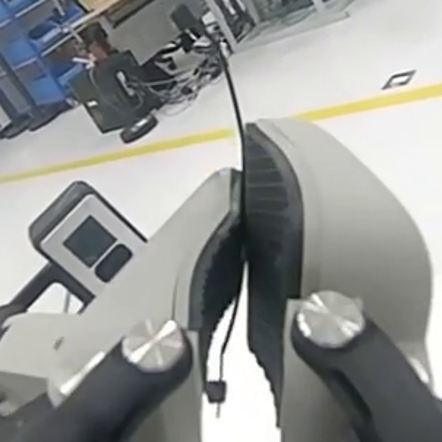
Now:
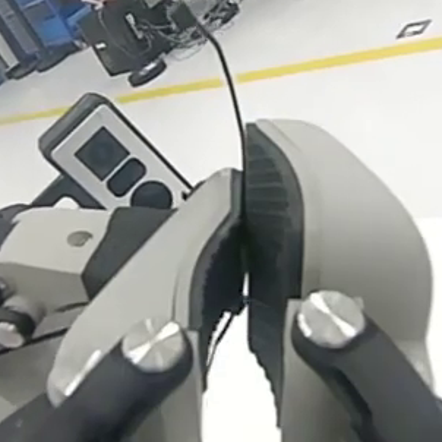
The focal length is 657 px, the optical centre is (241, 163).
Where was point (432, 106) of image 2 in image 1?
[421, 155]
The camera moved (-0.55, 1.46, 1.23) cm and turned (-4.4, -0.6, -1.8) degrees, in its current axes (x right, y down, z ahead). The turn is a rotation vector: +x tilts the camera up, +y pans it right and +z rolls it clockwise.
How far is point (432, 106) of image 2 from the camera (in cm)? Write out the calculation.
In image 1: (421, 155)
Lens distortion: small
With the camera's turn undone = (421, 155) rotated by (4.4, 0.6, 1.8) degrees = (430, 110)
Parallax in y = 110 - 106 = 4 px, too small to triangulate
Estimated depth ≈ 213.0 cm
